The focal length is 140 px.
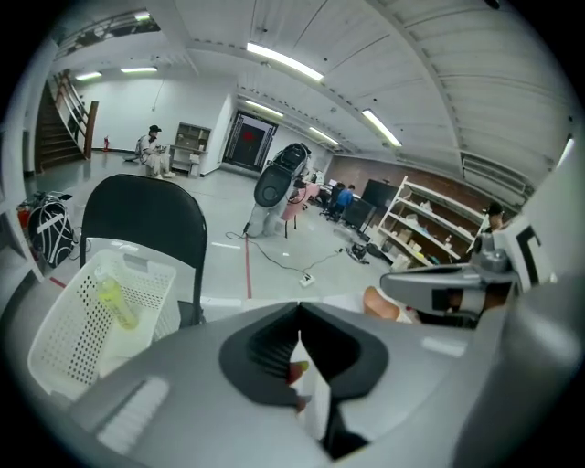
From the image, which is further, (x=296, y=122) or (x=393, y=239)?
(x=296, y=122)

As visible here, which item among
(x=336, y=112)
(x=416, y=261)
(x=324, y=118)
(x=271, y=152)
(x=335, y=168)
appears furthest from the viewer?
(x=335, y=168)

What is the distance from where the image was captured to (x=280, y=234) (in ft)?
6.69

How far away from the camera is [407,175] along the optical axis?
10.184ft

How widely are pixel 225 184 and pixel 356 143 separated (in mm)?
4696

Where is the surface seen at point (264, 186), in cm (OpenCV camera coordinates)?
(-32.5, -47.8, 131.9)

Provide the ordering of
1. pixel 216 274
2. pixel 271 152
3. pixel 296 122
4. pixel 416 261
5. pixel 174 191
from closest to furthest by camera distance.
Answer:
pixel 174 191 → pixel 216 274 → pixel 416 261 → pixel 296 122 → pixel 271 152

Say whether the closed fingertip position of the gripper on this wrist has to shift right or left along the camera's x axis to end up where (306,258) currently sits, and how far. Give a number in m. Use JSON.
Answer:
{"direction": "right", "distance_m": 0.115}

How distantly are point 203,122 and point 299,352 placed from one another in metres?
4.39

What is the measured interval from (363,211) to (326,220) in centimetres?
126.2

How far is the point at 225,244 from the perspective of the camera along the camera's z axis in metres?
1.35

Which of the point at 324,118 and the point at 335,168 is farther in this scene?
the point at 335,168

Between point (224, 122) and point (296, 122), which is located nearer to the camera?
point (224, 122)

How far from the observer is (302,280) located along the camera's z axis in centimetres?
128.8

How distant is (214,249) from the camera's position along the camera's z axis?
1223 millimetres

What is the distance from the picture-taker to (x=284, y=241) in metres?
1.90

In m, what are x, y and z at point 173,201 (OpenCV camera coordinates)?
(-0.316, -0.082, 0.277)

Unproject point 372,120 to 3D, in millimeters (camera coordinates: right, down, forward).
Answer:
(1419, -2143, 1966)

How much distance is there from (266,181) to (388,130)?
8.705 feet

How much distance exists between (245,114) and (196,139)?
3101 millimetres

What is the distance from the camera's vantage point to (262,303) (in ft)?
1.62

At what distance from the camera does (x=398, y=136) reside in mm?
2485

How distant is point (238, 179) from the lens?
14.083 ft

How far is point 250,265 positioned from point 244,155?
19.026 ft

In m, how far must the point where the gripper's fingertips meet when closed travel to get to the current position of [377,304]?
0.82

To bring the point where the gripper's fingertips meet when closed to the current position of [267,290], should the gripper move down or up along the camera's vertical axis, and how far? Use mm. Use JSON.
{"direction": "down", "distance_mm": 417}

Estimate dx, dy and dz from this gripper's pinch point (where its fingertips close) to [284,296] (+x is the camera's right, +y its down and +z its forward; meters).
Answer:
(-0.112, 0.476, 0.982)
